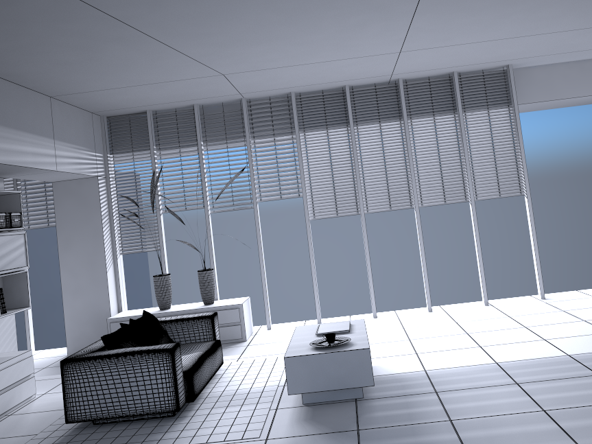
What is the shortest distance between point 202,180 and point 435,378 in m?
4.25

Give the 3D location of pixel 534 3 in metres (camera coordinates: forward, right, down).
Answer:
(5.17, 2.12, -1.94)

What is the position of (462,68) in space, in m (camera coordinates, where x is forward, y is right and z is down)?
(7.59, 2.15, -1.98)

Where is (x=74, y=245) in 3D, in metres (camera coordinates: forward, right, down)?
(7.89, -2.83, 0.29)

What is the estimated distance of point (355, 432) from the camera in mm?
4023

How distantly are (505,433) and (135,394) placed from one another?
8.78 ft

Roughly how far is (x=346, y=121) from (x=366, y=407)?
14.4 feet

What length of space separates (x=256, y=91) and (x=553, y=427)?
531cm

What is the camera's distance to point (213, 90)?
729cm

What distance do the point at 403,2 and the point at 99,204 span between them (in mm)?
4837

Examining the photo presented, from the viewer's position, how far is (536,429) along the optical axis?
369 centimetres

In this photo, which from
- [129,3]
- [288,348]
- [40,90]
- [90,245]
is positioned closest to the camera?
[129,3]

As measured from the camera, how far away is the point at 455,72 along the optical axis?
25.3 ft

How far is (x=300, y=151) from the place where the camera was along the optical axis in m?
7.91

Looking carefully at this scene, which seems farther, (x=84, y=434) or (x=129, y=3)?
(x=84, y=434)

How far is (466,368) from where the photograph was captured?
511 cm

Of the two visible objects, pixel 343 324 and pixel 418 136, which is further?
pixel 418 136

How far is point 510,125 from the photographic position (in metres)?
7.80

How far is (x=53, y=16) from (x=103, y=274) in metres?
4.23

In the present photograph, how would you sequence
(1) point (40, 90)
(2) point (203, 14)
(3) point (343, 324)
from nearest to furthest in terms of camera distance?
(2) point (203, 14)
(3) point (343, 324)
(1) point (40, 90)

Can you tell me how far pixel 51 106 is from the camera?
265 inches

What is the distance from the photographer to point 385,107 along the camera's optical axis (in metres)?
7.92

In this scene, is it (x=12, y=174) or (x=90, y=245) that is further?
(x=90, y=245)
